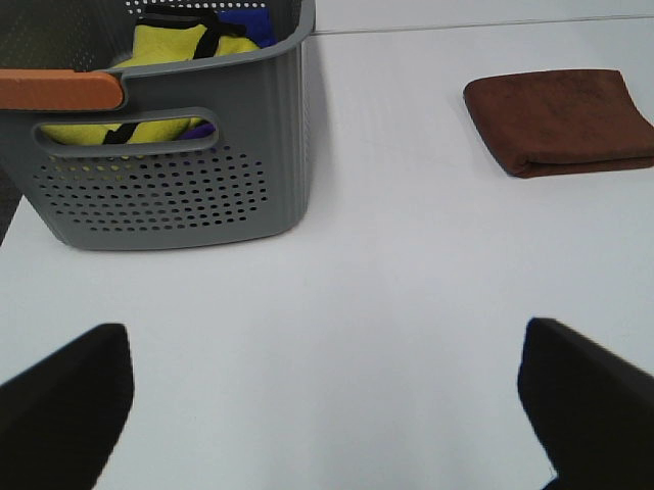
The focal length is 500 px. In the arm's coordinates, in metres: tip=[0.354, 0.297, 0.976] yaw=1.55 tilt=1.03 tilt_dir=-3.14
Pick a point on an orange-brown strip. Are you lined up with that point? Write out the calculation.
Orange-brown strip: pixel (61, 89)
Where the gripper would land if lowered vertically: below the image
Error right in the image ≈ -0.150 m
Error up in the image ≈ 0.187 m
Image right, in the arm's axes = (cos(yaw), sin(yaw)) = (cos(1.55), sin(1.55)) = (0.021, 1.000)
Image up, in the arm's axes = (-sin(yaw), cos(yaw)) = (-1.000, 0.021)
Move = error right * image right + error up * image up = -0.150 * (0.021, 1.000) + 0.187 * (-1.000, 0.021) = (-0.190, -0.146) m
Goal = tip + move = (0.354, 0.297) + (-0.190, -0.146) = (0.164, 0.151) m
Length of the move = sqrt((-0.190)^2 + (-0.146)^2) = 0.240 m
Lined up (within 0.02 m)? 0.240 >= 0.02, so no
